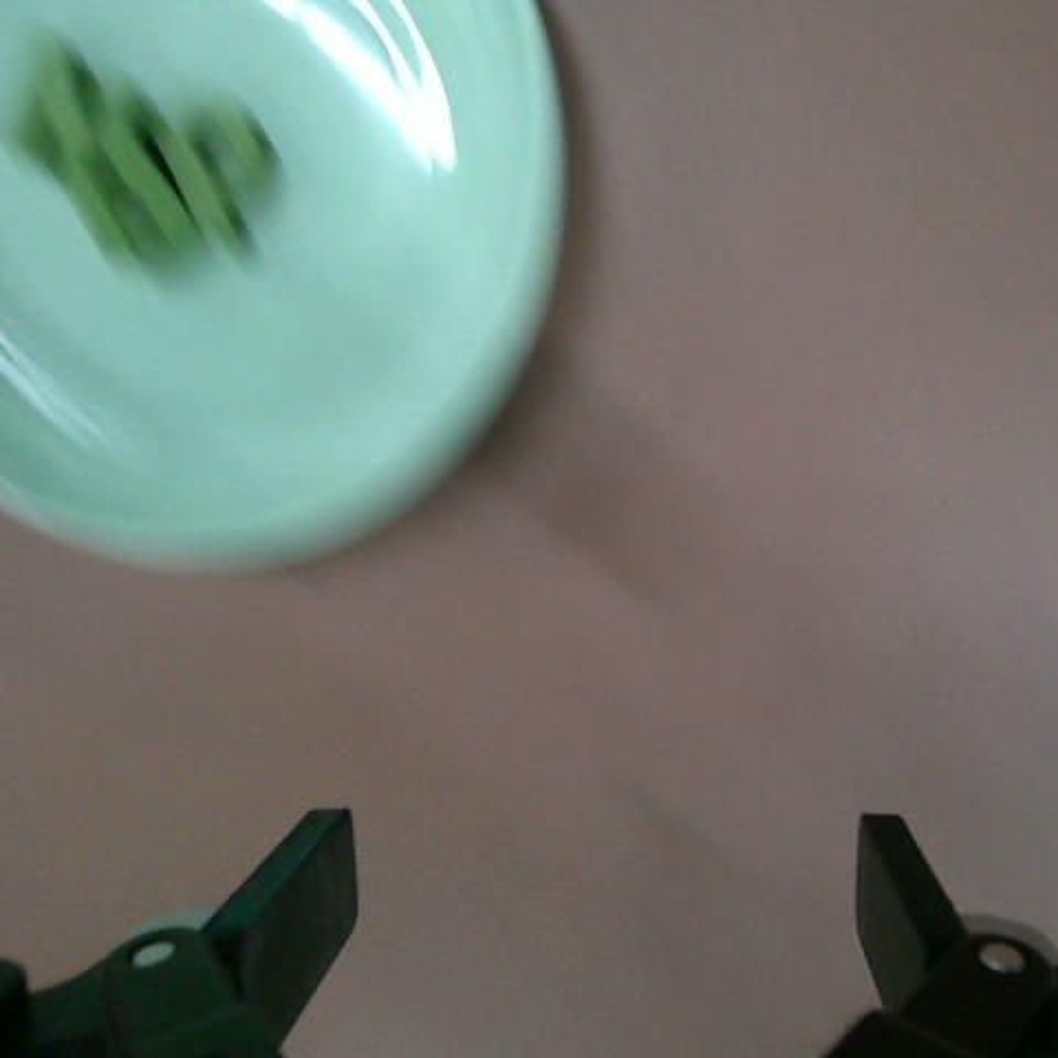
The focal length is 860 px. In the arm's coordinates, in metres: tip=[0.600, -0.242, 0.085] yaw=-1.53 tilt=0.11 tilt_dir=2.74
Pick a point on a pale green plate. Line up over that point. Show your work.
Pale green plate: at (243, 408)
Going straight down, the gripper lands at: (638, 691)
Error right in the image ≈ -0.107 m
Error up in the image ≈ 0.085 m
Image right, in the arm's axes = (cos(yaw), sin(yaw)) = (cos(-1.53), sin(-1.53)) = (0.041, -0.999)
Image up, in the arm's axes = (-sin(yaw), cos(yaw)) = (0.999, 0.041)
Move = error right × image right + error up × image up = -0.107 × (0.041, -0.999) + 0.085 × (0.999, 0.041) = (0.081, 0.110) m
Goal = tip + move = (0.600, -0.242) + (0.081, 0.110) = (0.681, -0.132) m
Length of the move = √(0.081² + 0.110²) = 0.137 m
Lined up already (within 0.02 m)? 0.137 ≥ 0.02, so no
